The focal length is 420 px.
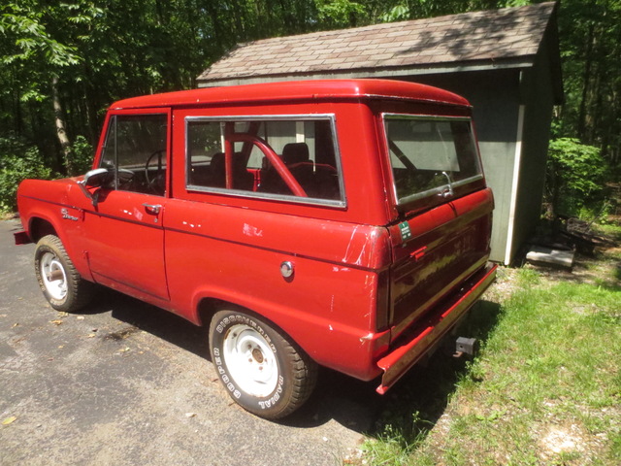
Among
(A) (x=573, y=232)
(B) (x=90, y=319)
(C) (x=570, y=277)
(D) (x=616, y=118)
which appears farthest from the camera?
(D) (x=616, y=118)

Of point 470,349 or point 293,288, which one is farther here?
point 470,349

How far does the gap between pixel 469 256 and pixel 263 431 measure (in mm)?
1926

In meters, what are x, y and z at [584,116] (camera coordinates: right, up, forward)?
(11.38, 4.86, 17.52)

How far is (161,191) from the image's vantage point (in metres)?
3.25

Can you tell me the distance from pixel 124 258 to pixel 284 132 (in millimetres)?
1726

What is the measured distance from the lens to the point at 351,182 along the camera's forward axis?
2.15 m

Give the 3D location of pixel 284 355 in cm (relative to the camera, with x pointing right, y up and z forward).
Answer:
(-15, -73, 251)

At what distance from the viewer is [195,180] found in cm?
285

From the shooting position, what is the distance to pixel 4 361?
141 inches

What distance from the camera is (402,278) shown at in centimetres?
229

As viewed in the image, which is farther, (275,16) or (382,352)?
(275,16)

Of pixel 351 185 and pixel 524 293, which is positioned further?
pixel 524 293

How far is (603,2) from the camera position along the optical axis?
11.1 metres

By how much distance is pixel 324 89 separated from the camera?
2.21 metres

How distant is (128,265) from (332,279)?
1929 millimetres

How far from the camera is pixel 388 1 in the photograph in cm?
1695

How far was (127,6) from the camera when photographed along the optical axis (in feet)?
34.6

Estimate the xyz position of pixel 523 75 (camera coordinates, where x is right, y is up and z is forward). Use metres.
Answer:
(2.84, 2.10, 5.62)

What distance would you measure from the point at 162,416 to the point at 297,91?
7.54 ft

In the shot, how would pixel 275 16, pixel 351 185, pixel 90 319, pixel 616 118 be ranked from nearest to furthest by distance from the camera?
pixel 351 185 < pixel 90 319 < pixel 616 118 < pixel 275 16

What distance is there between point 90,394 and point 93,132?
44.2 feet

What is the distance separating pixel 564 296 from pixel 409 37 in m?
4.52
